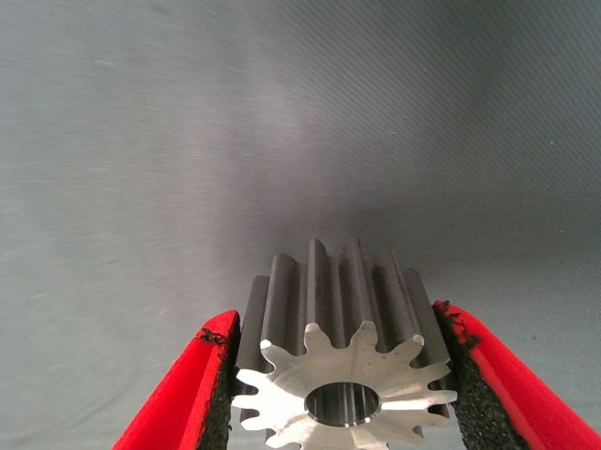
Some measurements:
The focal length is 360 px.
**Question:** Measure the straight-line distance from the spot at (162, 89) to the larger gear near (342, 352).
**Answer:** About 7.5 centimetres

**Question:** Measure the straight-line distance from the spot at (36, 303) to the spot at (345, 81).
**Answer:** About 12.4 centimetres

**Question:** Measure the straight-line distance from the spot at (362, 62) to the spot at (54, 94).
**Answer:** About 7.6 centimetres

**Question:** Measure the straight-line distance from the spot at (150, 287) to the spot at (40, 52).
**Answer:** About 7.4 centimetres

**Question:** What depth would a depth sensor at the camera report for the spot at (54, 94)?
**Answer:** About 8.7 centimetres

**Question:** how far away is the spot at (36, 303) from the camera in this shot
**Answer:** About 12.2 centimetres

